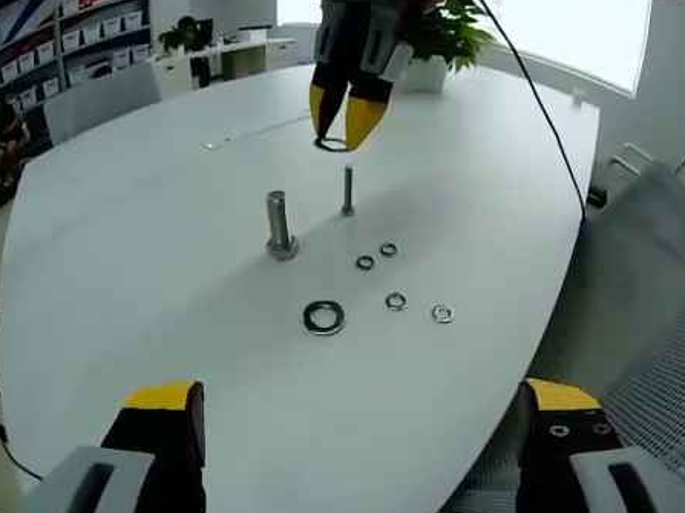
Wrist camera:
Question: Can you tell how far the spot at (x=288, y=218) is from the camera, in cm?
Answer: 37.3cm

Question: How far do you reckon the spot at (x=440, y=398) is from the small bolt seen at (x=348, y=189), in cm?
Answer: 24.2cm

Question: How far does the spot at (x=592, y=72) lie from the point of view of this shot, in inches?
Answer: 59.9in

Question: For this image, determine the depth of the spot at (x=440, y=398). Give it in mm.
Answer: 211mm

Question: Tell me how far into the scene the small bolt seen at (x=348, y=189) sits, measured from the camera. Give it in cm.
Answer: 36.1cm

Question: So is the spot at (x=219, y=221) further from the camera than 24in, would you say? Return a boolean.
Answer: false

